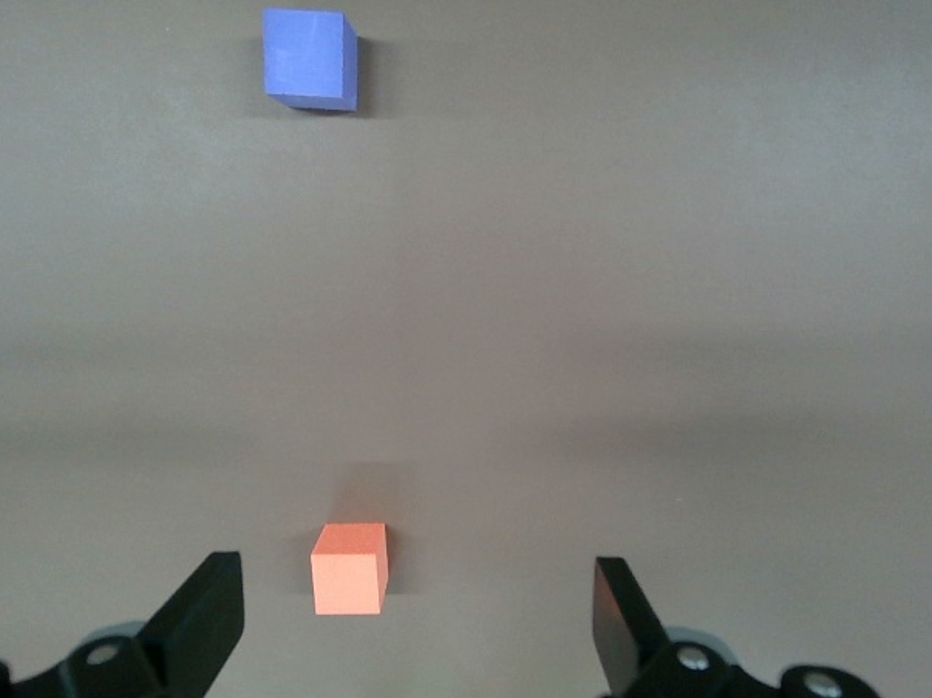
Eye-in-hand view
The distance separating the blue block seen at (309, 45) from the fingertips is 418 mm.
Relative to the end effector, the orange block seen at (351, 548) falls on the left.
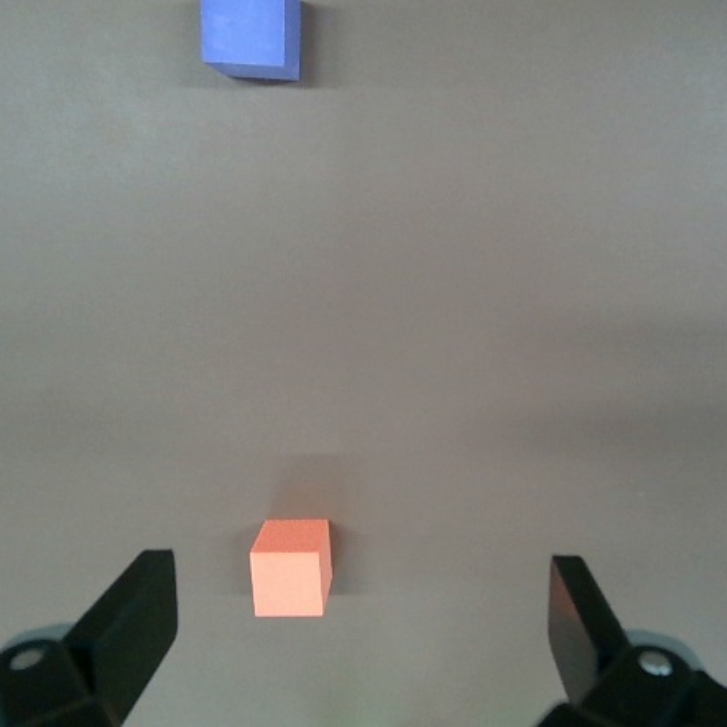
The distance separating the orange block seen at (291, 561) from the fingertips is 410 mm.
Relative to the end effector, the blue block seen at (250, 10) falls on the left.
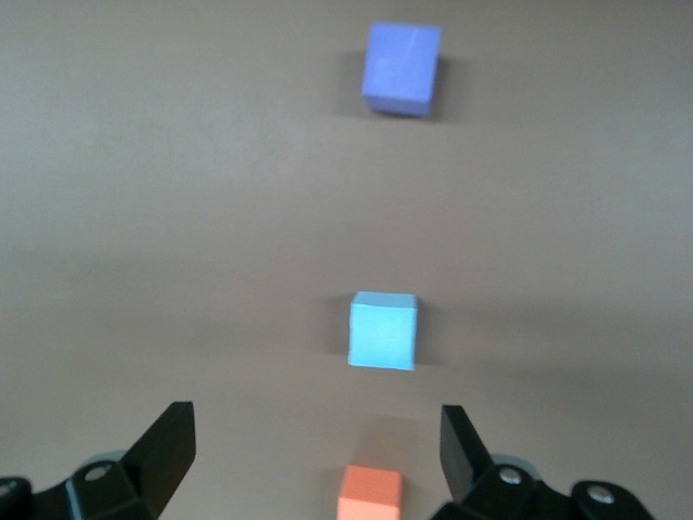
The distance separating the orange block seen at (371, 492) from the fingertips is 331 mm.
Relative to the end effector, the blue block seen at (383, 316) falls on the right.
